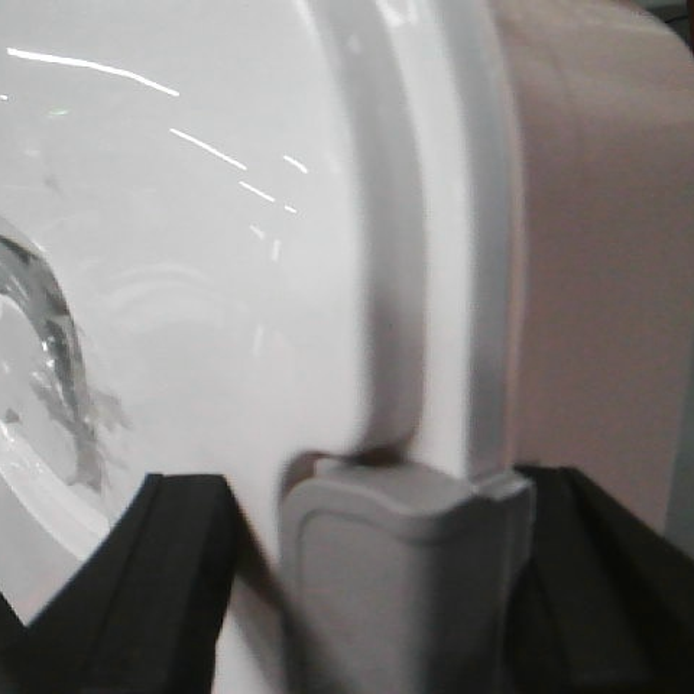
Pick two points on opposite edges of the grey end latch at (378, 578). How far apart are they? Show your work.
Real size ~ 3.3 cm
Edges: (285, 578), (513, 578)
Size in the image = 513 - 285 = 228 px
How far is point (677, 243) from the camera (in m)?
0.140
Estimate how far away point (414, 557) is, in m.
0.085
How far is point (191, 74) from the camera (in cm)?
10.0
